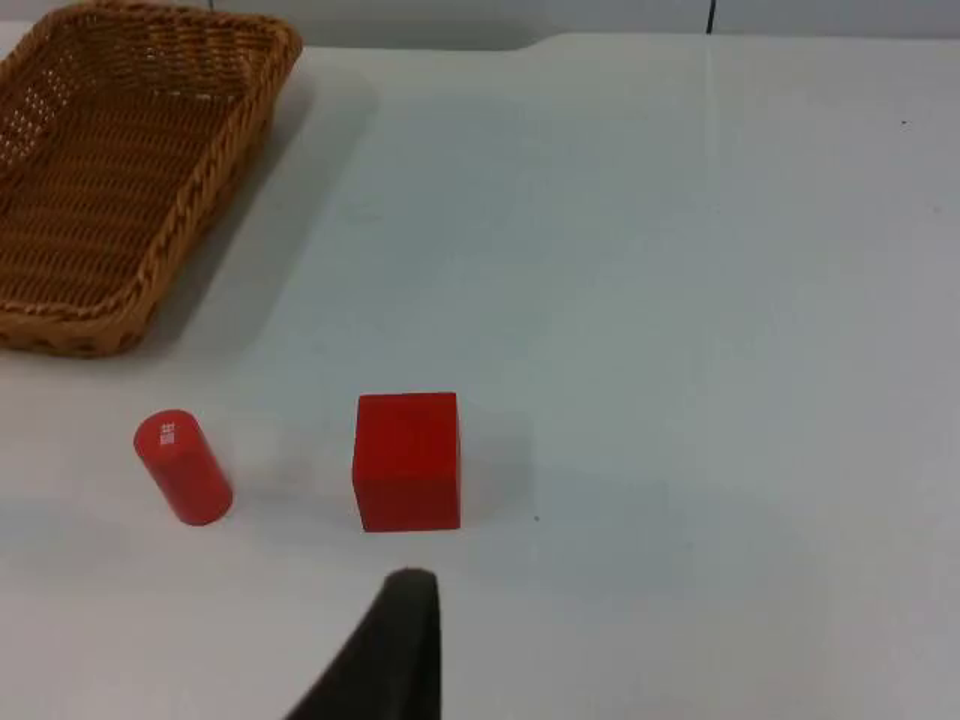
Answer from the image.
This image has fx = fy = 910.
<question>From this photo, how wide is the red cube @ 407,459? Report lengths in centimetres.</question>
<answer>Approximately 4.8 centimetres.</answer>
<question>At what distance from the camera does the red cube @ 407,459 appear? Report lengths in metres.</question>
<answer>Approximately 0.406 metres.</answer>
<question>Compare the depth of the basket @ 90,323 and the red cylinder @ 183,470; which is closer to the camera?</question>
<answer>The red cylinder.</answer>
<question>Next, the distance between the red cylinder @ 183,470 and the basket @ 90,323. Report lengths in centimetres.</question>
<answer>Approximately 12.1 centimetres.</answer>
